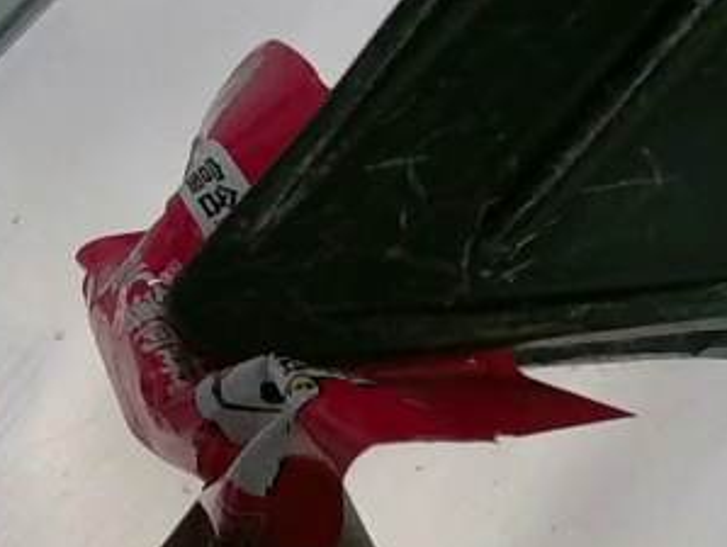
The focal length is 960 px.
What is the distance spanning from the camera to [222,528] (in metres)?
0.11

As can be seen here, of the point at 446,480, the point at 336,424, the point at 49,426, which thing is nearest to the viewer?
the point at 336,424

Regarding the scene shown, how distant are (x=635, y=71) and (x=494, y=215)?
0.02 metres

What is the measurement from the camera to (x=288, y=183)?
10.3 centimetres

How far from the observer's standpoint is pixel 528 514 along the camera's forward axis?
14.66 inches

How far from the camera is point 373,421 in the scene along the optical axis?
101 millimetres

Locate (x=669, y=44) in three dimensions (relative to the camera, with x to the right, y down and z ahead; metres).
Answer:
(0.031, -0.023, 0.101)

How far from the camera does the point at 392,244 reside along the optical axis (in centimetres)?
10.3

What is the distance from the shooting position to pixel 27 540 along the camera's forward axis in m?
0.29

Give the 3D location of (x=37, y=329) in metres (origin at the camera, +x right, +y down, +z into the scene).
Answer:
(-0.102, 0.018, 0.294)

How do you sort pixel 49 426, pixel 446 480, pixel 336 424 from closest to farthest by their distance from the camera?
1. pixel 336 424
2. pixel 49 426
3. pixel 446 480

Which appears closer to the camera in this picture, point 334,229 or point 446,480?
point 334,229

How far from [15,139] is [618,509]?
0.27m

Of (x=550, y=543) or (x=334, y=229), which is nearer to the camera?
(x=334, y=229)

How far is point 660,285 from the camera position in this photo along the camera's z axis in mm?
102

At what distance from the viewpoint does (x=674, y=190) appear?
0.337 ft

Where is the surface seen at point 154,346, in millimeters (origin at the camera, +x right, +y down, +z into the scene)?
(-24, 8, 109)

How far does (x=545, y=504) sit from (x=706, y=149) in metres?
0.30

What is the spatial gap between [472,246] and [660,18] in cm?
3.0

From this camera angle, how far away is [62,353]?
29.7 cm

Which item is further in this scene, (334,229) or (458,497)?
(458,497)

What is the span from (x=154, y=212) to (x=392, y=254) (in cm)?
22.4
